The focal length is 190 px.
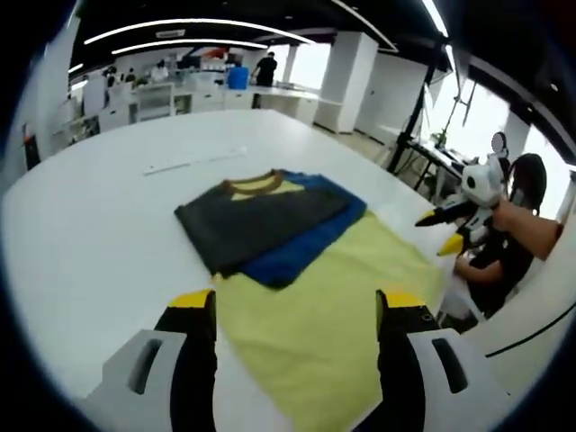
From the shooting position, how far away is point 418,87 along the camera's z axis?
288.6cm

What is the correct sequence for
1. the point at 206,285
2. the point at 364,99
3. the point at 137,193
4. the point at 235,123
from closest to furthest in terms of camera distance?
the point at 206,285
the point at 137,193
the point at 235,123
the point at 364,99

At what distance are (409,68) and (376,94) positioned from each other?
45.74 inches

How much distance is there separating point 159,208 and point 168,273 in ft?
0.455

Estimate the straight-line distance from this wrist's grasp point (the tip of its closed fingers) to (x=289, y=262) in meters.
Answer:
0.132

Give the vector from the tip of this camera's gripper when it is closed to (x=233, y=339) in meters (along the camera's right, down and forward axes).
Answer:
(-0.063, 0.083, 0.037)

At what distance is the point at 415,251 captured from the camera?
328 millimetres

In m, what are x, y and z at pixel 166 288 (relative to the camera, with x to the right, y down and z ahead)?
(-0.159, 0.093, 0.181)

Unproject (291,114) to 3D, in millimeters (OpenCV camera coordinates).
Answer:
(-69, -1591, 2812)

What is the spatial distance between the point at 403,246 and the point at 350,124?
4.316 meters

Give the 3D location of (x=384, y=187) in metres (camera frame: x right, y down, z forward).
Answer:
(0.264, -0.075, 0.519)

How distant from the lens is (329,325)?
0.197m

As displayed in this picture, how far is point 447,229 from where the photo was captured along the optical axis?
0.433 metres

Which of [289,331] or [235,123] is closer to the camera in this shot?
[289,331]

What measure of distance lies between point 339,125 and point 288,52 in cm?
327.1

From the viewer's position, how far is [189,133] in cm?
55.8

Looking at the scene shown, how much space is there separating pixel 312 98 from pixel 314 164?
9.041 ft

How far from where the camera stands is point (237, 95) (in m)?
1.975

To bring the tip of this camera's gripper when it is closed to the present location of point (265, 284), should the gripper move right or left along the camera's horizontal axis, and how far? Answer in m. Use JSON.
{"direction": "left", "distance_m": 0.035}

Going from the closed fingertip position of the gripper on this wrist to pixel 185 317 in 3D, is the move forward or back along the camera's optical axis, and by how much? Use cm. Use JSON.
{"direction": "back", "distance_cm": 5.2}

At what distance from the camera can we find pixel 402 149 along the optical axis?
0.723 m

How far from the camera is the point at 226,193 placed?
1.127ft

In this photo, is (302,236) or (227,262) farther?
(302,236)

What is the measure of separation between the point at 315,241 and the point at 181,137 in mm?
565

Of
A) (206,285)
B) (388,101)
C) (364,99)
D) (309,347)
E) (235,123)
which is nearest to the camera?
(309,347)

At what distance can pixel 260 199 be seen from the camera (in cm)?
34.6

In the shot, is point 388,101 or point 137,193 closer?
point 137,193
